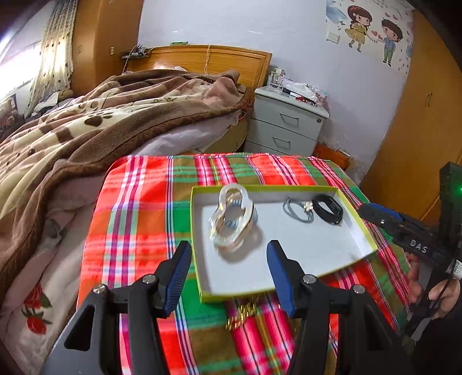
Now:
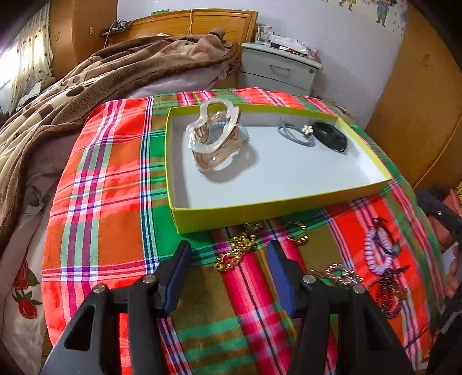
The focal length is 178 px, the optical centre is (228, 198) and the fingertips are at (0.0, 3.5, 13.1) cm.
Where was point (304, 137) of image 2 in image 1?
[305, 213]
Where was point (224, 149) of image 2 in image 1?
[238, 239]
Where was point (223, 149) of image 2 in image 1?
[237, 240]
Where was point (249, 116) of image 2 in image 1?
[259, 194]
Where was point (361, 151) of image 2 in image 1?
[354, 223]
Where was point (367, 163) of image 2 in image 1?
[358, 233]
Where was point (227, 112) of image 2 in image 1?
[242, 201]
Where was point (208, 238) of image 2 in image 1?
[222, 306]
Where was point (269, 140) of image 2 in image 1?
[274, 219]
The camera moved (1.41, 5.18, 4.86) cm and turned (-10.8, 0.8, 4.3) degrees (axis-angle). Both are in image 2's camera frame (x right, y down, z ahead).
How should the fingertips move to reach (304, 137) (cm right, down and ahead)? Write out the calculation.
Match in image 1: (305, 213)
Lens distortion: too large to triangulate
Depth by eye ≈ 23.5 cm
Right of the camera ≈ 11.2 cm
Down from the camera ≈ -9.0 cm
Offset = (right, down, depth) - fingertips = (11.2, -9.0, 23.5) - (0.0, 3.5, 13.1) = (11.2, -12.5, 10.4) cm
Between the fingers? no
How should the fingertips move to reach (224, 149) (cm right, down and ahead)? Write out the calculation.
Match in image 1: (238, 239)
Lens distortion: small
Without the rotation = (238, 239) rotated by (10.8, -0.8, -4.3) degrees = (237, 204)
Parallax in y = 204 - 149 = 55 px
Pixels from centre = 204 - 198 = 6 px
Depth = (focal length · move down - pixels from centre · move ahead) / parallax = (178 · 5.18 - 6 · 4.86) / 55 = (922.04 - 29.16) / 55 = 892.88 / 55 = 16.2 cm
Right of the camera = (x - centre x) · depth / focal length = (224 - 228) · 16.2 / 178 = -0.4 cm
Down from the camera = (y - centre y) · depth / focal length = (149 - 198) · 16.2 / 178 = -4.5 cm
Offset = (right, down, depth) - fingertips = (-0.4, -4.5, 16.2) - (0.0, 3.5, 13.1) = (-0.4, -8.0, 3.1) cm
Between the fingers? no
